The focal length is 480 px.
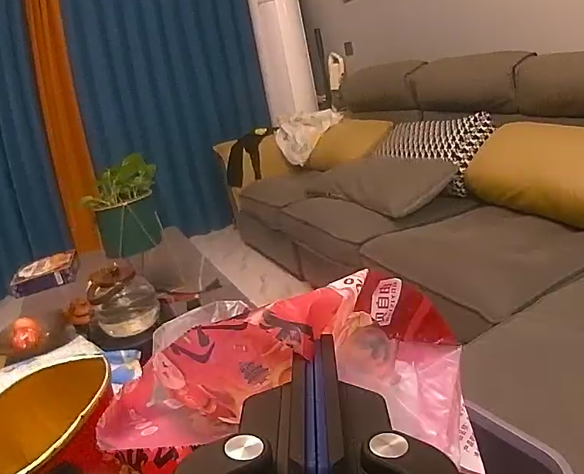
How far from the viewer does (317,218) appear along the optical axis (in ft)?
5.96

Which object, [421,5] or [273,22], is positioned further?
[273,22]

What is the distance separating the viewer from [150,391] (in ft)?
0.47

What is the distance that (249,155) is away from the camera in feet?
8.86

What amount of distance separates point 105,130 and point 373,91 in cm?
174.4

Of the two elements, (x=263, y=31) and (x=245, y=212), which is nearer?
(x=245, y=212)

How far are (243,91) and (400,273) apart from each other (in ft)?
7.84

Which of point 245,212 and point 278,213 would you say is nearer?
point 278,213

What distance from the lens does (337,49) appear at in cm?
311.8

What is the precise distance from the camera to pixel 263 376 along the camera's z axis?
5.07 inches

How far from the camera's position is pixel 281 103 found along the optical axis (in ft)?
10.57

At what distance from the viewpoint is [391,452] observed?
74 millimetres

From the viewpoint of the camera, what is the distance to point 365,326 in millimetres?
130

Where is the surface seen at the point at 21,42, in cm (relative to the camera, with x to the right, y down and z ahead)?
(-180.5, -128.5, 261.6)

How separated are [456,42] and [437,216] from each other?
1091 mm

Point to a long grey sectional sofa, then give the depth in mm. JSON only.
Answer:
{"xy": [545, 226], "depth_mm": 1290}

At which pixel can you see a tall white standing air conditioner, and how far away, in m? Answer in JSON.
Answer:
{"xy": [280, 40], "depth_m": 3.045}

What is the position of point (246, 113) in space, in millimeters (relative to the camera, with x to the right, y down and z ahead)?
(-332, -879, 3337)

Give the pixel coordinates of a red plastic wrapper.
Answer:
(235,389)

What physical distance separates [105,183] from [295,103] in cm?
202.3
